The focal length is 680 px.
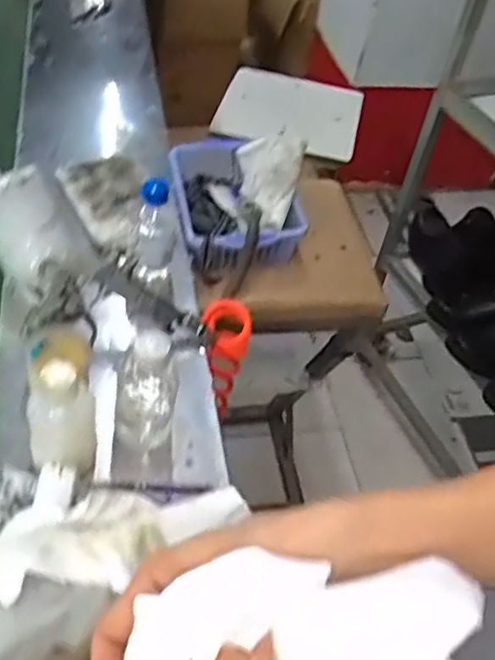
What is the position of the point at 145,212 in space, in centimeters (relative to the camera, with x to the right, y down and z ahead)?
(-12.1, -14.0, 79.5)

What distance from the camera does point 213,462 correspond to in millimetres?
696

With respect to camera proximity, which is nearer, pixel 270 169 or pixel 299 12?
pixel 270 169

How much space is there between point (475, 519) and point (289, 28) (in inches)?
102.95

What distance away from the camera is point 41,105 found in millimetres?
1215

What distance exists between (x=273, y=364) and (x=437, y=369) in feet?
2.285

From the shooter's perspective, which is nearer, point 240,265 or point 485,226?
point 240,265

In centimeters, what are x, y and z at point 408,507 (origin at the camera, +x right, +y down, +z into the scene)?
(8.1, 8.9, 34.6)

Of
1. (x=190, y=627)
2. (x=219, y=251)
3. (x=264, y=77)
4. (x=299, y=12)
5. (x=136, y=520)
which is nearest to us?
(x=190, y=627)

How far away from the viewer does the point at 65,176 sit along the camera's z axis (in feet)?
3.130

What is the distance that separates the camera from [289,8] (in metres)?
2.503

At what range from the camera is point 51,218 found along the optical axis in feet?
2.387

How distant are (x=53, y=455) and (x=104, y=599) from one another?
0.134 m

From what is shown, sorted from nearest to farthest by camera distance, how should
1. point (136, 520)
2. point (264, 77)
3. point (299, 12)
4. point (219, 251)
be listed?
point (136, 520), point (219, 251), point (264, 77), point (299, 12)

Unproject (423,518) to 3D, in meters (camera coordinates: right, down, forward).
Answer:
(0.087, 0.093, 0.344)

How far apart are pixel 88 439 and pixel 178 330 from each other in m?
0.202

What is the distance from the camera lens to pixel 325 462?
1709 mm

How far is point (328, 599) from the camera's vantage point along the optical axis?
1.004ft

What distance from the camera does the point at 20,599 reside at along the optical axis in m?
0.531

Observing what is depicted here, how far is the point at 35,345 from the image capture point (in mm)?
679

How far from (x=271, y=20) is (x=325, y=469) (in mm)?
1844

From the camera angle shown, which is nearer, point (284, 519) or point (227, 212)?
point (284, 519)

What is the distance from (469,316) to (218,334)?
734 millimetres
